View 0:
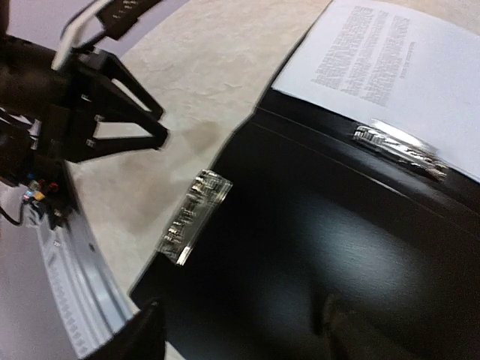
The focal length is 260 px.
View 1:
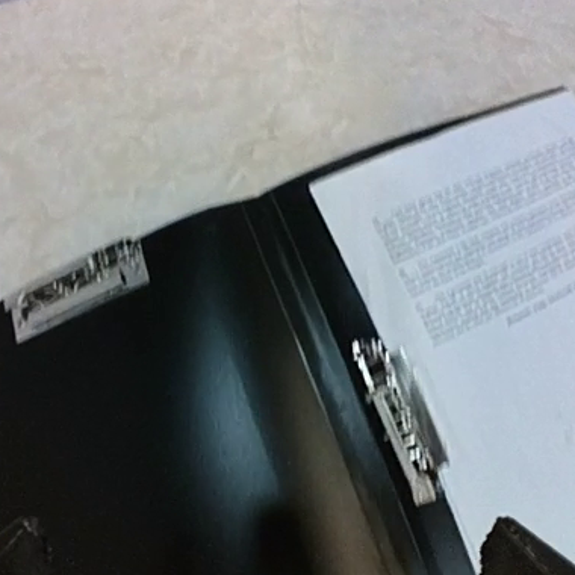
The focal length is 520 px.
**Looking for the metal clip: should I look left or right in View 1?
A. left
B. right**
B.

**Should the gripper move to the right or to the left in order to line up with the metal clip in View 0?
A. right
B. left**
A.

